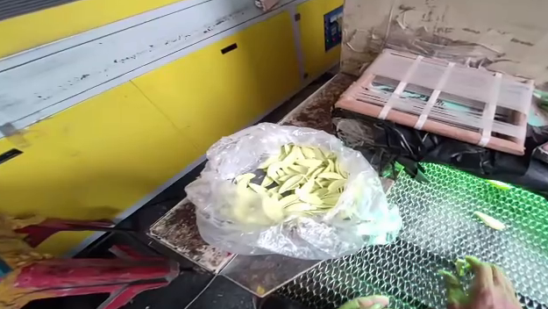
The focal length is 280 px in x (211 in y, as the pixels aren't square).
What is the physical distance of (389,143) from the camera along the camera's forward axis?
430mm

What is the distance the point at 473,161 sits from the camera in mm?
356

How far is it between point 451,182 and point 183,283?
50.44 inches

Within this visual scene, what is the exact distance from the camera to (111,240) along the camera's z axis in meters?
1.391

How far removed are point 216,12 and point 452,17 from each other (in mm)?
837

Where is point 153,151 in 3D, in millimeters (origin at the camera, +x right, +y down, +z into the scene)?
(-436, -26, 1213)

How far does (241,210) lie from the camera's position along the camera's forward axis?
19.14 inches

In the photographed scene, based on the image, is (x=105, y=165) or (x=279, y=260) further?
(x=105, y=165)

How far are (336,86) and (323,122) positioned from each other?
168 millimetres

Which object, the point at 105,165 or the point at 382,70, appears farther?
the point at 105,165

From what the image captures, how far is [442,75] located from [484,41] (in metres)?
0.112

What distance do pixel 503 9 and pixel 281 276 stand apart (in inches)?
25.94

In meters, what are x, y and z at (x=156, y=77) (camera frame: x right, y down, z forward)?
(-0.372, -0.344, 1.022)

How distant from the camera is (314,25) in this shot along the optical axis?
1.393 metres

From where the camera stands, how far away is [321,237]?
0.394 m

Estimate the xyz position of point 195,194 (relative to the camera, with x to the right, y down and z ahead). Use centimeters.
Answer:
(-11.2, 7.9, 48.4)

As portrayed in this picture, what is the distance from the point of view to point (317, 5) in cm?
128.0

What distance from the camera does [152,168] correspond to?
125.6 cm

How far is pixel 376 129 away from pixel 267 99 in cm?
116.1

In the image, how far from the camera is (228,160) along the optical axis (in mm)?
515
